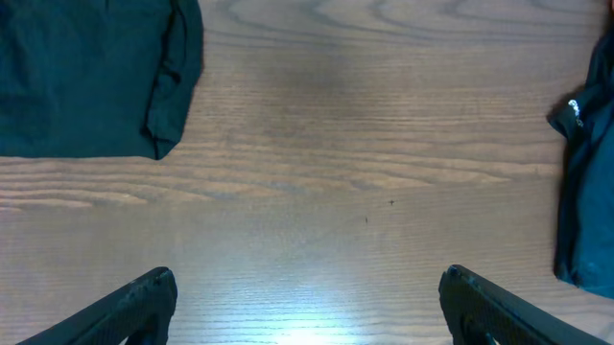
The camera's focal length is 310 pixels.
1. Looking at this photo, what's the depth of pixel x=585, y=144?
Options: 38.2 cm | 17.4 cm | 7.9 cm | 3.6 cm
38.2 cm
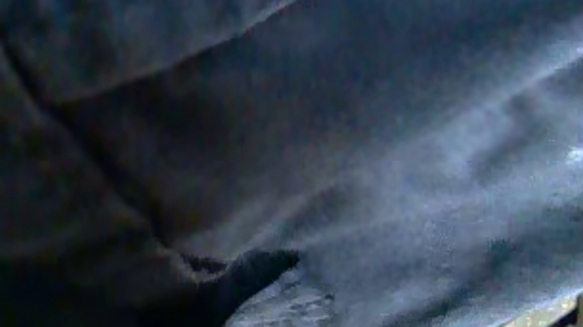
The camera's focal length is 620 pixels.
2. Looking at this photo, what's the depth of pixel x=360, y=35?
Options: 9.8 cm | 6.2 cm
9.8 cm
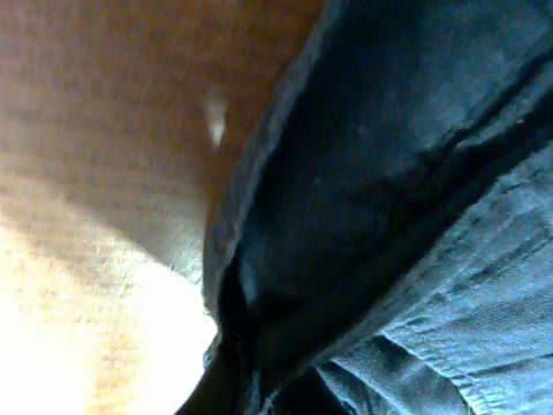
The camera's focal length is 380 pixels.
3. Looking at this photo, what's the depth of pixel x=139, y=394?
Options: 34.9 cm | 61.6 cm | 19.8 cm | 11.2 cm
11.2 cm
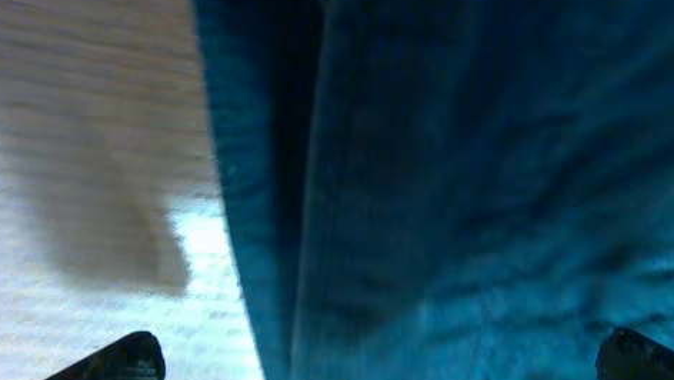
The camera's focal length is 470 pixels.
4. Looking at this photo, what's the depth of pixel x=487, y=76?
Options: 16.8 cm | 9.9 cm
9.9 cm
